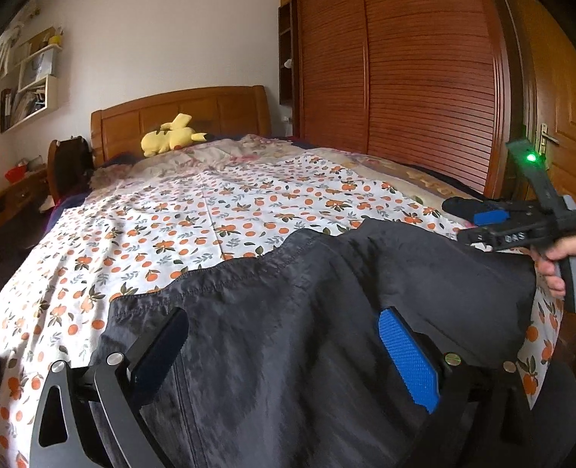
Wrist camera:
**Give the depth of the point at [336, 210] relative to the camera. Use mm. Roughly is fine. Number only.**
562

**Report the depth value at the bed at pixel [209, 200]. Use mm. Roughly is fine. Number only.**
640

**Give me the direct distance from the dark trousers at pixel [285, 330] to the point at [209, 224]. Use mm. Roughly is fine. Number only.**
378

